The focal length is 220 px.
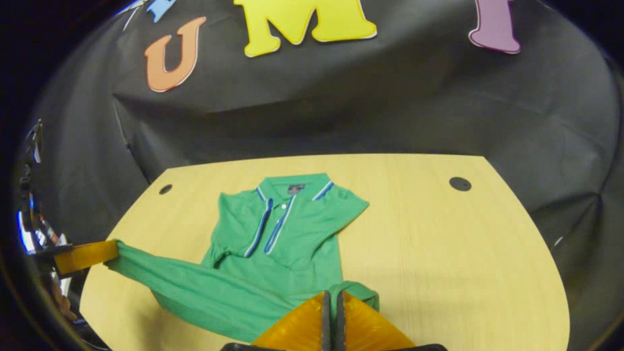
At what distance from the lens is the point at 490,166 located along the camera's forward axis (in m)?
0.439

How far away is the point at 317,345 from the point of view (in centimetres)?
6.7

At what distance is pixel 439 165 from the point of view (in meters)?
0.476

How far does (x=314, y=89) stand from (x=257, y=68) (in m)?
0.179

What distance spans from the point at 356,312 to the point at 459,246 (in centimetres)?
28.0

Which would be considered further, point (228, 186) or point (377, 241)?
point (228, 186)

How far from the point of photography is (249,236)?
1.184ft

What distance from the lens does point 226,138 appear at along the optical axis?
2.294 feet

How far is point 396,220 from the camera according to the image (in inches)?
13.79

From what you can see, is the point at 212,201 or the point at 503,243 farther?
the point at 212,201

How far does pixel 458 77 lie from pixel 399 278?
0.514 m

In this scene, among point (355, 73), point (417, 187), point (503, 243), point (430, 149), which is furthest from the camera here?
point (430, 149)

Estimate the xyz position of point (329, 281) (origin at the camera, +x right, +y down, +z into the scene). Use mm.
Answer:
(21, 168, 267)

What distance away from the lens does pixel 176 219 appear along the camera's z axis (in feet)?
1.473

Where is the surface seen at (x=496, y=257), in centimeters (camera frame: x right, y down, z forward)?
(30.2, 14.1, 23.0)

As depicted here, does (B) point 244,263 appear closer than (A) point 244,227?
Yes

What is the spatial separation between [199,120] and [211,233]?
1.585 ft

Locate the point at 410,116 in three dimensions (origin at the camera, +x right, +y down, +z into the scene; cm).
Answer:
(24.7, -18.1, 50.0)

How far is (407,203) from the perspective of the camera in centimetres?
38.2

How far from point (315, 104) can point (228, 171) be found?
0.326 meters

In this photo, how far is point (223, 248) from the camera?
332mm

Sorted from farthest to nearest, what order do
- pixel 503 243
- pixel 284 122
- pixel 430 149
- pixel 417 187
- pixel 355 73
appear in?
1. pixel 284 122
2. pixel 430 149
3. pixel 355 73
4. pixel 417 187
5. pixel 503 243

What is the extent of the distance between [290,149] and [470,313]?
2.129ft
